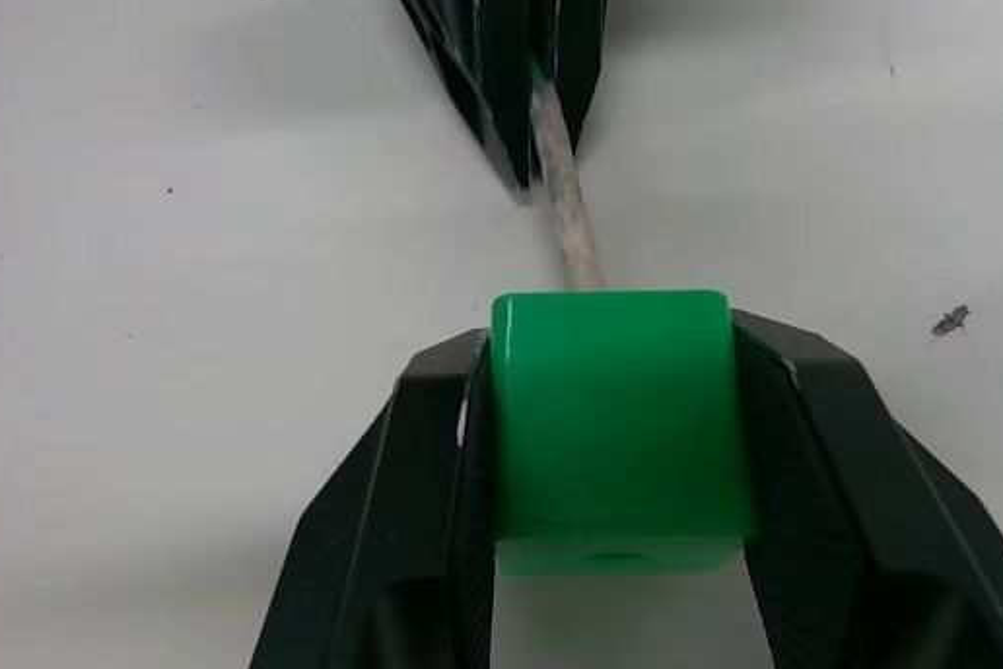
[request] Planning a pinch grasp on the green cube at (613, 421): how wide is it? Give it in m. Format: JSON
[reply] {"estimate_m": 0.025}
